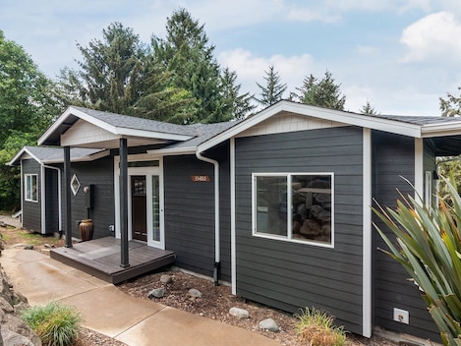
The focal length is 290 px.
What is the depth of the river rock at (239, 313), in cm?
445.3
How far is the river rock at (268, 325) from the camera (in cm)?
402.0
